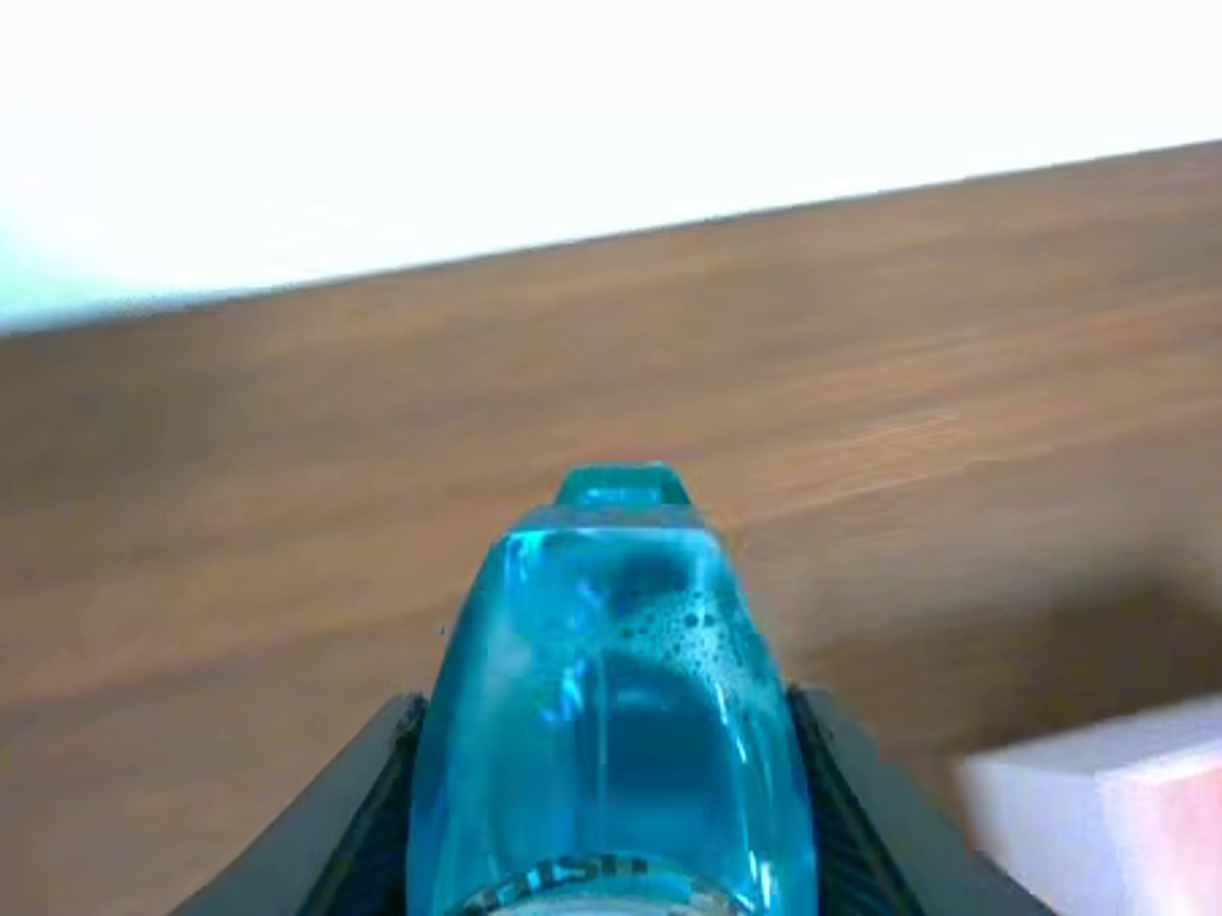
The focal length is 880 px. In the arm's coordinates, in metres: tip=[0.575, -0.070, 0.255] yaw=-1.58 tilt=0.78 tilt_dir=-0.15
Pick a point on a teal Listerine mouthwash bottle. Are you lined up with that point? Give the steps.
Teal Listerine mouthwash bottle: at (608, 771)
Spot straight below the gripper: (610, 741)
Offset right in the picture ≈ -0.004 m
Offset up in the picture ≈ -0.002 m
Picture right, in the arm's axes = (cos(yaw), sin(yaw)) = (cos(-1.58), sin(-1.58)) = (-0.009, -1.000)
Picture up, in the arm's axes = (-sin(yaw), cos(yaw)) = (1.000, -0.009)
Move = offset right × picture right + offset up × picture up = -0.004 × (-0.009, -1.000) + (-0.002) × (1.000, -0.009) = (-0.002, 0.004) m
New position = tip + move = (0.575, -0.070) + (-0.002, 0.004) = (0.573, -0.066) m
Length of the move = √((-0.002)² + 0.004²) = 0.004 m
Lined up (within 0.02 m)? 0.004 < 0.02, so yes
